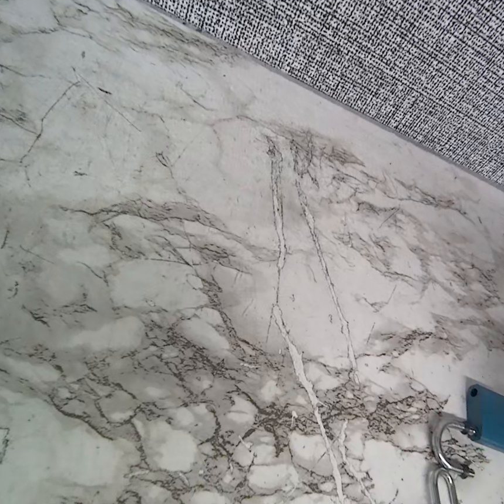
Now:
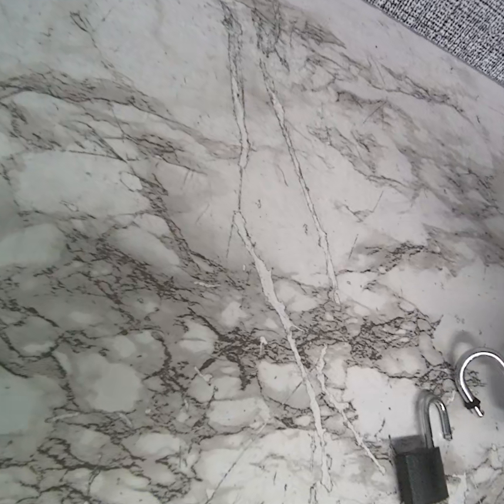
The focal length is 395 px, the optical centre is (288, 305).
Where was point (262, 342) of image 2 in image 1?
[293, 415]
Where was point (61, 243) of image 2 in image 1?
[142, 331]
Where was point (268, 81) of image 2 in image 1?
[301, 197]
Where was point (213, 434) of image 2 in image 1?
[252, 494]
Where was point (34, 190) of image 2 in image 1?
[125, 290]
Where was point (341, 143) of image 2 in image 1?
[361, 245]
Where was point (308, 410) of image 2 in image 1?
[330, 478]
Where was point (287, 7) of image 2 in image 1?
[318, 137]
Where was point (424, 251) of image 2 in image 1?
[432, 337]
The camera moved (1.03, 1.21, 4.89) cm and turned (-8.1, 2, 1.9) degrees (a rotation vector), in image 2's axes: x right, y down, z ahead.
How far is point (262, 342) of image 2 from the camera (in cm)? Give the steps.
In image 1: (293, 415)
Lens distortion: small, but non-square pixels can throw off triangulation
Depth by eye ≈ 22.3 cm
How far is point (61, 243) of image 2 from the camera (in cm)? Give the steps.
In image 1: (142, 331)
Lens distortion: small
With the camera's turn undone = (142, 331) rotated by (8.1, -2, -1.9) degrees = (126, 280)
Parallax in x = 126 - 61 = 65 px
Pixels from centre = 126 - 288 = -162 px
Depth = (focal length * move right - pixels from centre * move ahead) / parallax = (395 * 1.03 - (-162) * 4.89) / 65 = (406.85 - (-792.18)) / 65 = 1199.03 / 65 = 18.4 cm
